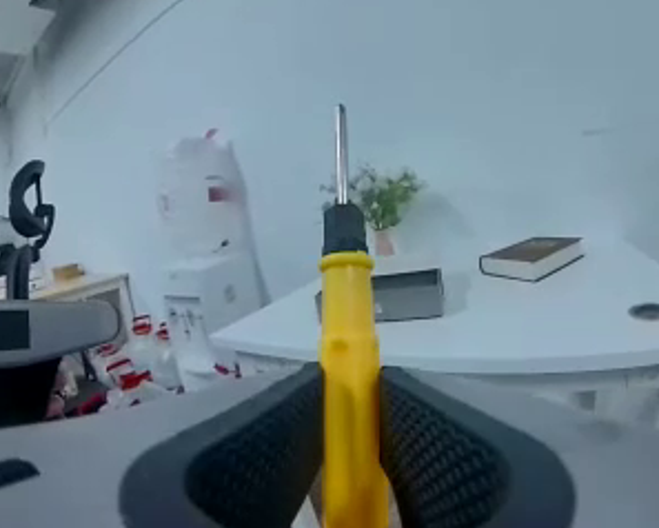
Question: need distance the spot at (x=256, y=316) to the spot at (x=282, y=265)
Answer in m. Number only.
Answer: 0.58

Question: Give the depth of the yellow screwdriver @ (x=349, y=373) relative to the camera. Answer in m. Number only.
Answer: 0.11

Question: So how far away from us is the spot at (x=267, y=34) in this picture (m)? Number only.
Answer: 1.16

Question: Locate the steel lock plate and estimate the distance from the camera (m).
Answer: not found

